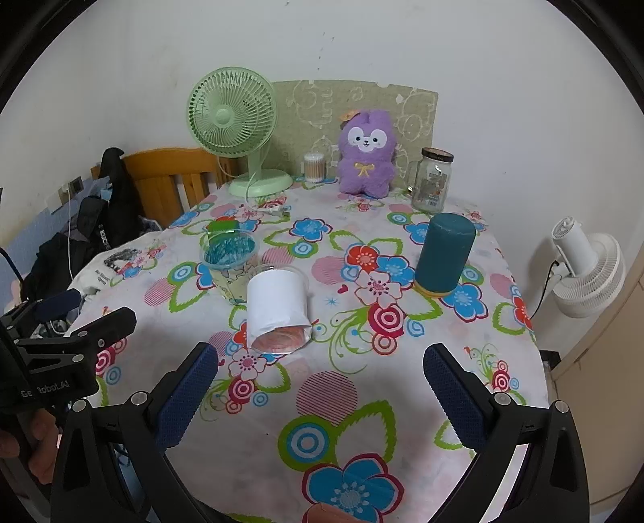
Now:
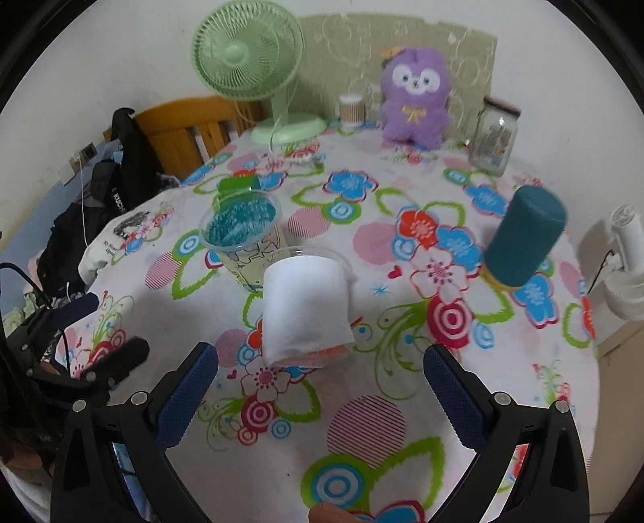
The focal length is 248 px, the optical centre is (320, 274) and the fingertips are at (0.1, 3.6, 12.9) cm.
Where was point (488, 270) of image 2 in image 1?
[419, 283]
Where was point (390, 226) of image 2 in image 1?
[340, 258]
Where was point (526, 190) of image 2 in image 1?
[440, 216]
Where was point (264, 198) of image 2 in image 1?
[246, 235]
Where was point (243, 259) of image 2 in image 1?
[232, 276]
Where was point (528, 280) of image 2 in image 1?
[455, 288]
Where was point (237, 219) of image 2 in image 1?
[225, 251]
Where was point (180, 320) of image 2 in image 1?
[176, 328]
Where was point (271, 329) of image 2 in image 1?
[252, 326]
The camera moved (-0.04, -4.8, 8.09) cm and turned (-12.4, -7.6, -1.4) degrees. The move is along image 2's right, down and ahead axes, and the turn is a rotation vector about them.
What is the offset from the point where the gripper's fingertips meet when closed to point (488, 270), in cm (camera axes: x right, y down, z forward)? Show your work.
Same point in image 1: (419, 283)
Lens distortion: large, but it has little effect on this depth
With the camera's turn undone = (419, 283) rotated by (12.4, 7.6, 1.4) degrees = (462, 231)
Parallax in y = 231 - 270 = -39 px
Pixels from centre = 231 - 274 = -43 px
Depth = (focal length * move down - pixels from centre * move ahead) / parallax = (248 * (-4.8) - (-43) * 8.09) / (-39) = (-1190.4 - (-347.87)) / (-39) = -842.53 / (-39) = 21.6 cm
Right of the camera: about 17.6 cm
Down from the camera: about -0.5 cm
From the fingertips = (right, down, depth) - fingertips = (17.6, -0.5, 21.6) - (0.1, 3.6, 12.9) = (17.5, -4.1, 8.7) cm
If I closed now, would that point be between the fingertips? no
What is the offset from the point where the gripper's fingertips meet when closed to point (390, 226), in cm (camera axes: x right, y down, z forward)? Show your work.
Same point in image 1: (340, 258)
Lens distortion: too large to triangulate
Estimated depth: about 28.1 cm
Right of the camera: about 8.3 cm
Down from the camera: about -5.7 cm
From the fingertips = (right, down, depth) - fingertips = (8.3, -5.7, 28.1) - (0.1, 3.6, 12.9) = (8.2, -9.3, 15.2) cm
If I closed now, would that point be between the fingertips? no
